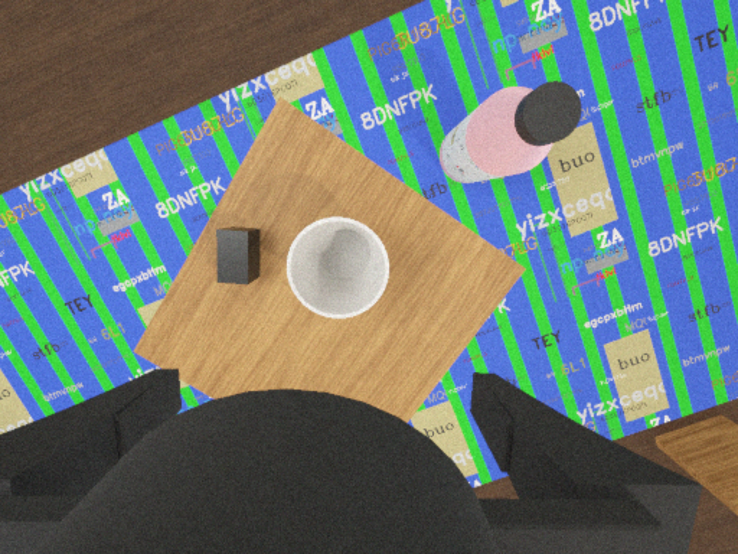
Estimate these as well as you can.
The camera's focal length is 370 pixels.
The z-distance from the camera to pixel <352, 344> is 16.0 inches.
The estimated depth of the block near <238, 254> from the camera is 13.7 inches.
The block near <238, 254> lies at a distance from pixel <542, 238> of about 11.9 inches.
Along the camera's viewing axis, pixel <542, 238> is 15.0 inches out.
